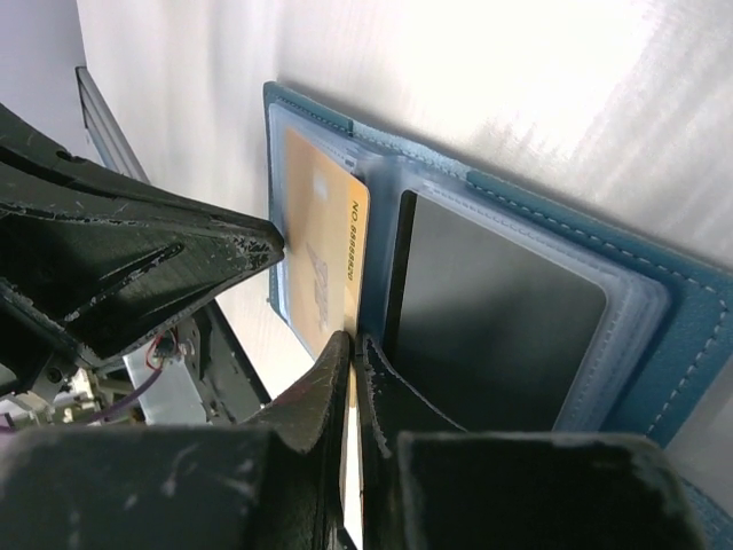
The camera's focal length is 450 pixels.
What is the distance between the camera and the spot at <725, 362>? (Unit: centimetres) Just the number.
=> 7.0
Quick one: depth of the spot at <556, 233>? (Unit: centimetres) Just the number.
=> 8.7
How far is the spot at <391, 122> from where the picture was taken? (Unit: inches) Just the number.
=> 4.9
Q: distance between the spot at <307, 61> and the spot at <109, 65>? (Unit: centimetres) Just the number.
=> 33.3
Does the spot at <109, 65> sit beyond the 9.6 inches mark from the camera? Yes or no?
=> Yes.
